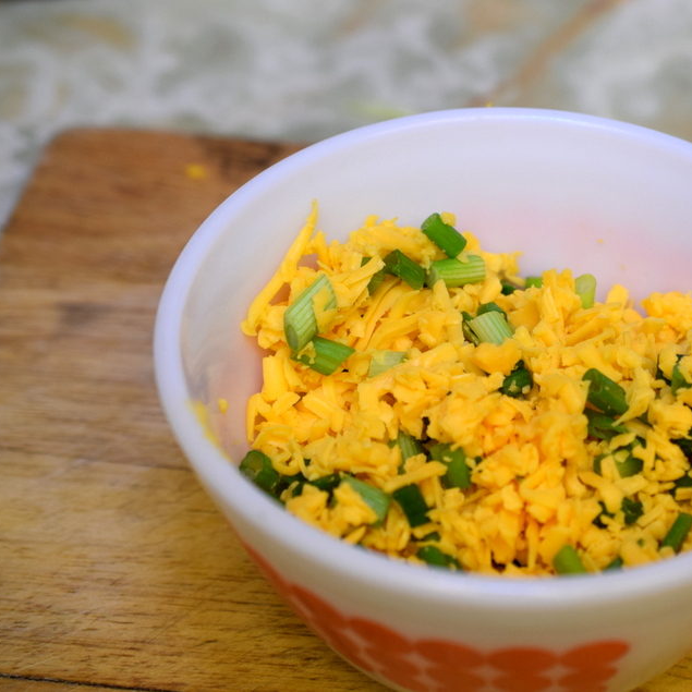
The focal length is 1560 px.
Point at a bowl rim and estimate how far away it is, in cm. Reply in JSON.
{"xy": [471, 582], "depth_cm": 32.9}
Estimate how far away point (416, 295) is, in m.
0.43
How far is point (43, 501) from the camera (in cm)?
43.4
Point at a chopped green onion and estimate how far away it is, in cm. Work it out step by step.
Pixel: (306, 313)
Opposite edges: (288, 346), (326, 277)
Apparent size = √((326 - 288)² + (346 - 277)²) = 79 px
Real size ≈ 2.0 cm
Depth = focal length × real size / apparent size = 1560 × 2.0 / 79 = 39.5 cm
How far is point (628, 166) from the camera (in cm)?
44.1
